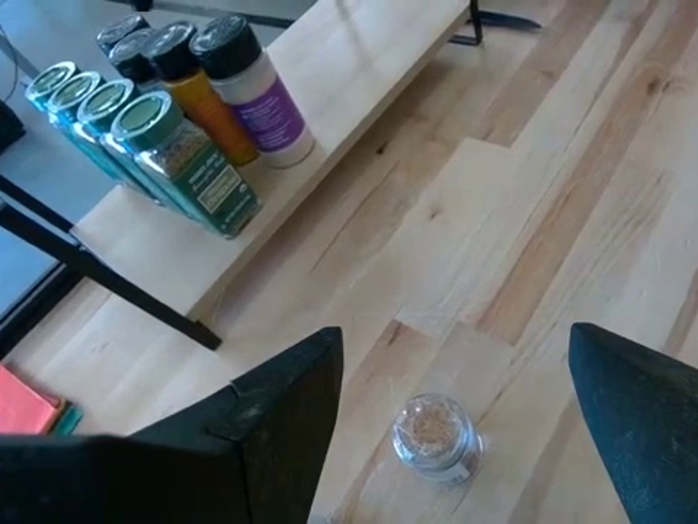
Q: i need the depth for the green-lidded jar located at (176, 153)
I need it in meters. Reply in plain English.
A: Seen from the camera, the green-lidded jar located at (176, 153) lies at a depth of 0.307 m.
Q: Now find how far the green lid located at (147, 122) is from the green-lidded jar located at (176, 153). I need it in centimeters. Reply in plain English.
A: The distance of the green-lidded jar located at (176, 153) from the green lid located at (147, 122) is about 2.4 cm.
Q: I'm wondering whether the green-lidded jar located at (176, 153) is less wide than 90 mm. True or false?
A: True.
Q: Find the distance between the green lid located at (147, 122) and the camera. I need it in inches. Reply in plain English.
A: The green lid located at (147, 122) sits 11.5 in from the camera.
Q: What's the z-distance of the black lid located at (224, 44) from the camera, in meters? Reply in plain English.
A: The black lid located at (224, 44) is at a depth of 0.313 m.
